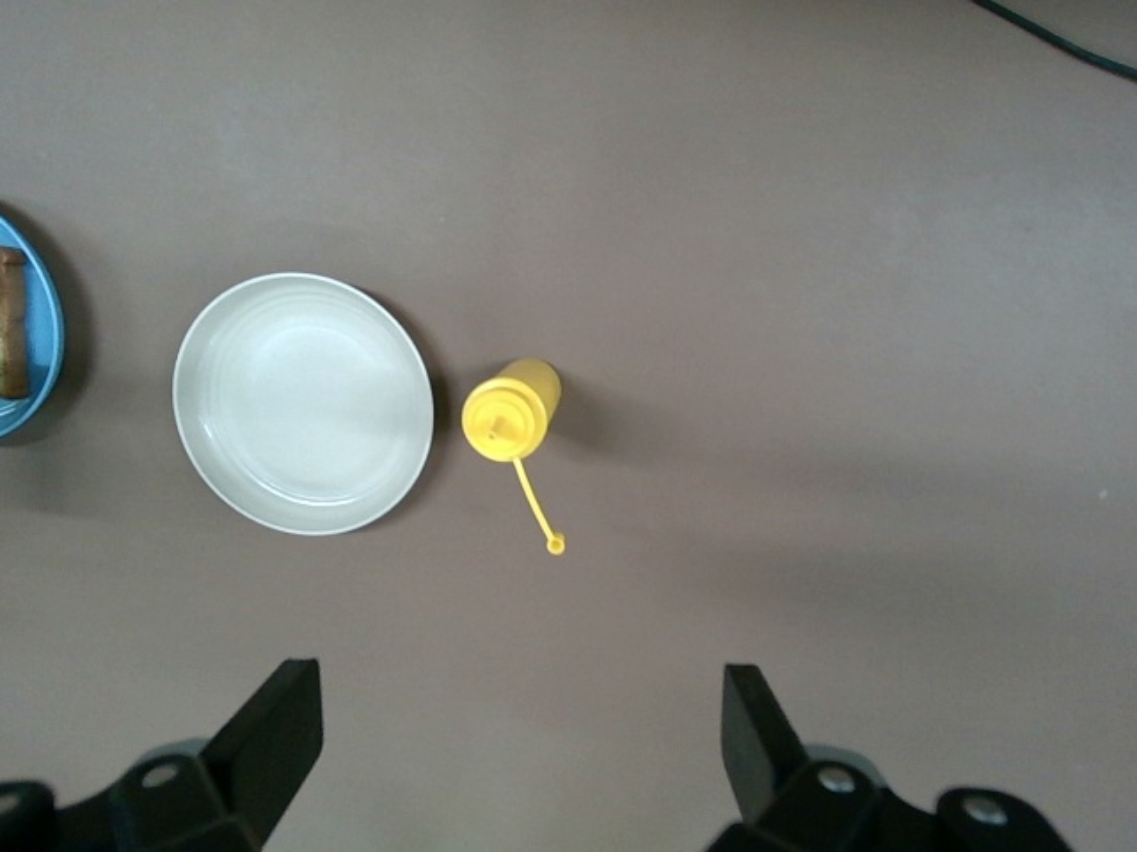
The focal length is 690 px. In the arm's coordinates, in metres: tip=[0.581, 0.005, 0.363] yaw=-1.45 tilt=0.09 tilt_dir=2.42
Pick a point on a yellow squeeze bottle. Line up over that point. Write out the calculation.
Yellow squeeze bottle: at (507, 412)
Going straight down, the gripper lands at: (584, 424)
Offset right in the image ≈ -0.035 m
Offset up in the image ≈ 0.032 m
Image right, in the arm's axes = (cos(yaw), sin(yaw)) = (cos(-1.45), sin(-1.45)) = (0.121, -0.993)
Image up, in the arm's axes = (-sin(yaw), cos(yaw)) = (0.993, 0.121)
Move = offset right × image right + offset up × image up = -0.035 × (0.121, -0.993) + 0.032 × (0.993, 0.121) = (0.028, 0.039) m
Goal = tip + move = (0.581, 0.005) + (0.028, 0.039) = (0.609, 0.044) m
Length of the move = √(0.028² + 0.039²) = 0.048 m
Already lined up (within 0.02 m)? 0.048 ≥ 0.02, so no
